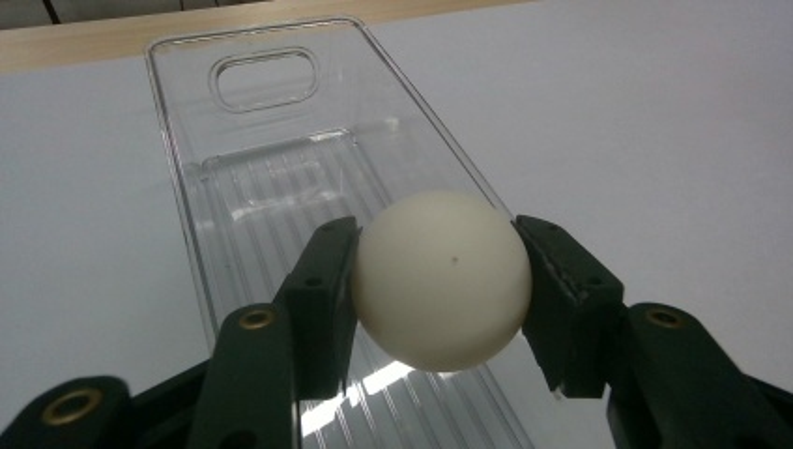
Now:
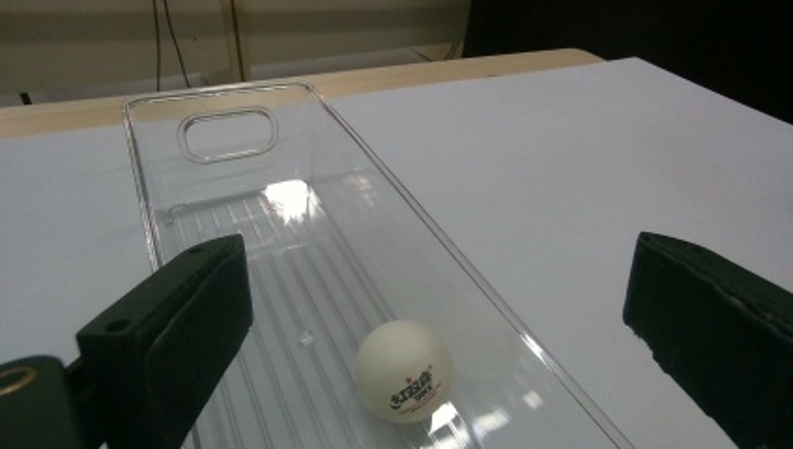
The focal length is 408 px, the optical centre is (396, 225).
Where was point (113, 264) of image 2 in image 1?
[150, 225]
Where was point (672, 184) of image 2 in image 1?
[762, 140]
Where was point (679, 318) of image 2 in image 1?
on the gripper
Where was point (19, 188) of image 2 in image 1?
[46, 132]
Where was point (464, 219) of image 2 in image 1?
[523, 180]
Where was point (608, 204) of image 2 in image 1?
[685, 165]
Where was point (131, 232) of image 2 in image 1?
[166, 188]
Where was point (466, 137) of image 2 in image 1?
[525, 77]
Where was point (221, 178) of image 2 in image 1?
[257, 127]
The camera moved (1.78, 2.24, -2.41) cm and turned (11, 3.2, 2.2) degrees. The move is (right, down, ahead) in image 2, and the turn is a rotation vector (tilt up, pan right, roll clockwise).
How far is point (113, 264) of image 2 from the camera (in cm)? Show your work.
In image 1: (150, 225)
Lens distortion: small
With the camera's turn undone = (150, 225) rotated by (-11, -3.2, -2.2) degrees = (114, 316)
Parallax in y = 316 - 264 = 52 px
Pixels from centre = 316 - 225 = 91 px
Depth = (focal length * move down - pixels from centre * move ahead) / parallax = (408 * 2.24 - 91 * (-2.41)) / 52 = (913.92 - (-219.31)) / 52 = 1133.23 / 52 = 21.8 cm
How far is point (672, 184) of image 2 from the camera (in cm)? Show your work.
In image 1: (762, 140)
Lens distortion: small
With the camera's turn undone = (762, 140) rotated by (-11, -3.2, -2.2) degrees = (713, 209)
Parallax in x = 713 - 672 = 41 px
Pixels from centre = 713 - 396 = 317 px
Depth = (focal length * move right - pixels from centre * move ahead) / parallax = (408 * 1.78 - 317 * (-2.41)) / 41 = (726.24 - (-763.97)) / 41 = 1490.21 / 41 = 36.3 cm
